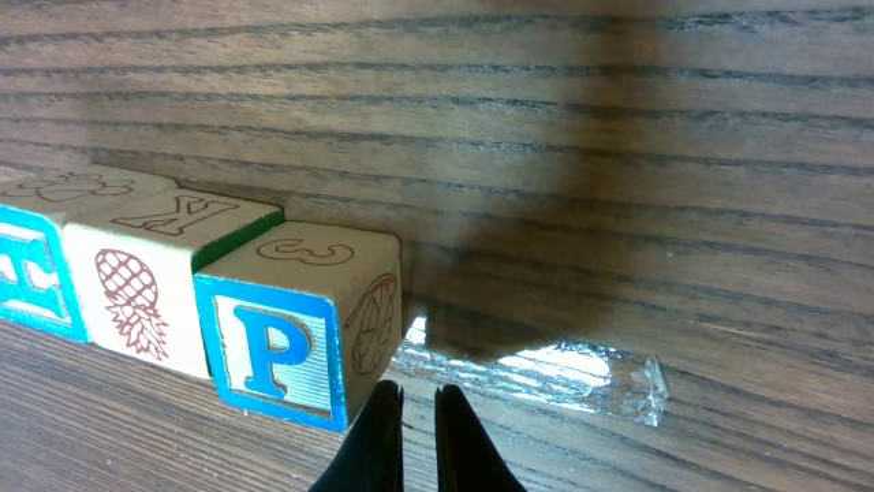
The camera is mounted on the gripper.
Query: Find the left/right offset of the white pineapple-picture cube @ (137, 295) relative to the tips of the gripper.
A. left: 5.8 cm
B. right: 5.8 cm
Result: A
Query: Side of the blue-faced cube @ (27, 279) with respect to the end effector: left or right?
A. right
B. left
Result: B
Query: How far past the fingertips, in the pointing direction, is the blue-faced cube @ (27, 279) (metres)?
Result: 0.010 m.
